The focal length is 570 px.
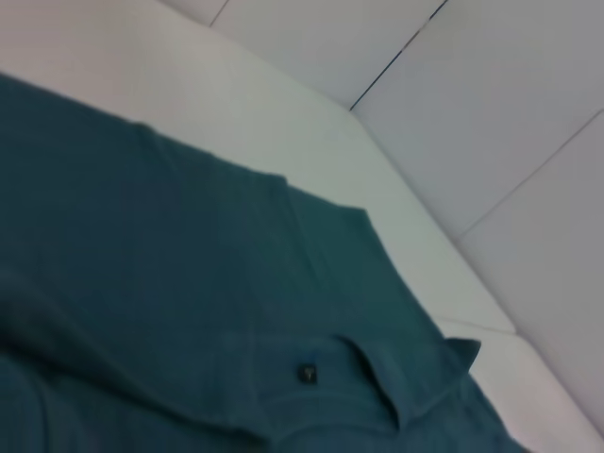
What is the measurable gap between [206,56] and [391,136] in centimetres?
45.1

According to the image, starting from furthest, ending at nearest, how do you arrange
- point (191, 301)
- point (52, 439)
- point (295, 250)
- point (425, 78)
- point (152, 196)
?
point (425, 78) > point (295, 250) > point (152, 196) > point (191, 301) > point (52, 439)

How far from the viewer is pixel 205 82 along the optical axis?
0.76 meters

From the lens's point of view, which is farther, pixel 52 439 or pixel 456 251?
pixel 456 251

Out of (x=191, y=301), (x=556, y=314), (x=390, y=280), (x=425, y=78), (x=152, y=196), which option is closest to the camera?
(x=191, y=301)

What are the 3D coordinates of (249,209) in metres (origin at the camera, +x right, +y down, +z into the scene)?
(-0.046, -0.020, 0.572)

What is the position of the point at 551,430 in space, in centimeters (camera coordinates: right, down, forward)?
(30.5, 24.0, 69.3)

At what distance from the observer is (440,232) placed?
1017 millimetres

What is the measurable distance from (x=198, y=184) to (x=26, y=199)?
18.9cm

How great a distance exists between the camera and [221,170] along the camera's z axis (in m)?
0.60

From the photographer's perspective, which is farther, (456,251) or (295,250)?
(456,251)

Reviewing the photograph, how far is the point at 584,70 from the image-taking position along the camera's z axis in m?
0.92

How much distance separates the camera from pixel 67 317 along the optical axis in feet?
1.04

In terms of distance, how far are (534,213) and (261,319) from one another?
0.65 m

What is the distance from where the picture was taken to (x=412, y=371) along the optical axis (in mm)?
549

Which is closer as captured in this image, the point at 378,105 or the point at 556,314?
the point at 556,314

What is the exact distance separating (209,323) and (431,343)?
12.02 inches

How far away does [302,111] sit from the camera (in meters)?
0.97

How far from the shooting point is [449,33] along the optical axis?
110.4cm

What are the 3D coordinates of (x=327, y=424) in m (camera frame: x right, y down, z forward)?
(0.023, 0.138, 0.409)

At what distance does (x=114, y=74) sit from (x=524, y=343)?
68.5 centimetres

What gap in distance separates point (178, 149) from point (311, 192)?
215 millimetres

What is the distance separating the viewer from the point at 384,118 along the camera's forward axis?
1171 mm
